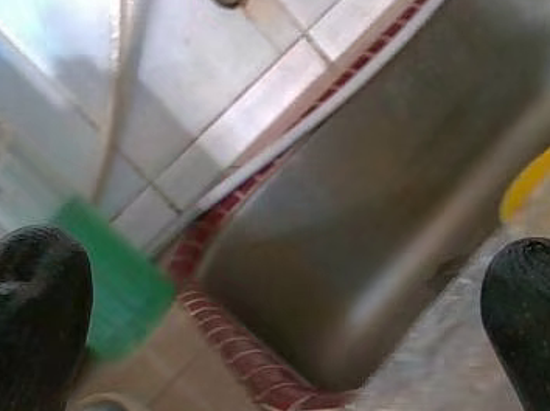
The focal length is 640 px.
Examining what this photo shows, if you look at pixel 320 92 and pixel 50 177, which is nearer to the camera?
pixel 50 177

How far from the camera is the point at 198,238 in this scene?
1.483ft

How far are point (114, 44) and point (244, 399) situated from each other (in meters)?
0.377

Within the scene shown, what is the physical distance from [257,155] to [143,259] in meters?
0.141

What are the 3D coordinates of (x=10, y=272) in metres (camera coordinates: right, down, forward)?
(-0.035, 0.009, 0.081)

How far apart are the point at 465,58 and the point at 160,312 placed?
0.323m

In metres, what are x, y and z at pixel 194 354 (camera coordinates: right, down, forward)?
(-0.037, 0.069, 0.280)

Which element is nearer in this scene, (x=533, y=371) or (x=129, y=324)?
(x=533, y=371)

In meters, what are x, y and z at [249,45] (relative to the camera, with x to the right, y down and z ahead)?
(-0.023, -0.139, 0.552)

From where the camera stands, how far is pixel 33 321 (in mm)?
75

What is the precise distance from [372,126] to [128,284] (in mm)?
238

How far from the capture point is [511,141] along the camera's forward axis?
51.6 cm

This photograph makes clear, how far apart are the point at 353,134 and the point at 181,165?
0.502 feet

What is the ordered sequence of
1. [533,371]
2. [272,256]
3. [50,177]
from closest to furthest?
[533,371] < [50,177] < [272,256]

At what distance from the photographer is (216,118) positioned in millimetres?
549

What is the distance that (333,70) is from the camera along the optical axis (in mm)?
550

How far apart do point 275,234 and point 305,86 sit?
16.8 centimetres

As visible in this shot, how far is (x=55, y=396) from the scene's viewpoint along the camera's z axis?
81 millimetres

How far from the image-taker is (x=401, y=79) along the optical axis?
1.624 feet

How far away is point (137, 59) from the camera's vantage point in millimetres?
522

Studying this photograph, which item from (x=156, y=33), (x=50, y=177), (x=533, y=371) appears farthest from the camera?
(x=156, y=33)

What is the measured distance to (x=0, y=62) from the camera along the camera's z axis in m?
0.490

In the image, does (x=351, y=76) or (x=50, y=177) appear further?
(x=351, y=76)
